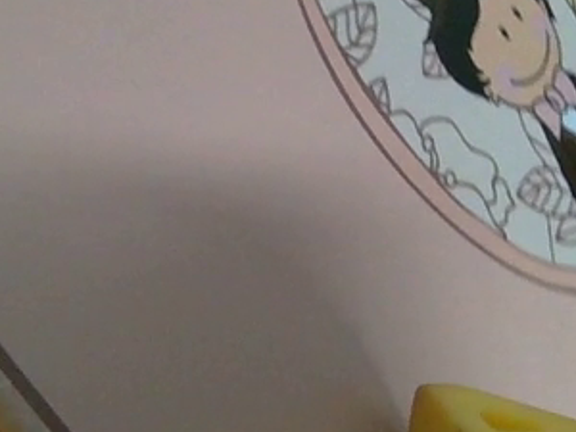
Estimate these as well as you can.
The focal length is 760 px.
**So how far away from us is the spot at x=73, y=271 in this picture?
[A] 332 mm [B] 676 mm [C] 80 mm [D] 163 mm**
[C] 80 mm

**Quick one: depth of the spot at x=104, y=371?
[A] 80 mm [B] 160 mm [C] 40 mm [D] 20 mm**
[A] 80 mm

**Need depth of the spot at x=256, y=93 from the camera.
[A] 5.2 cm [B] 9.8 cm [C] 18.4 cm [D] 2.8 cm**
[B] 9.8 cm

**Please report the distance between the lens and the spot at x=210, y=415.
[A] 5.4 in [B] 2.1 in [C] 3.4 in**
[C] 3.4 in

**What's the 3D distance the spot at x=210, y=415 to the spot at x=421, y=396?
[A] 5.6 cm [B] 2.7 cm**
[B] 2.7 cm

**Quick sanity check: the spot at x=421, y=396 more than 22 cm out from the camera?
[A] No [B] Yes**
[A] No

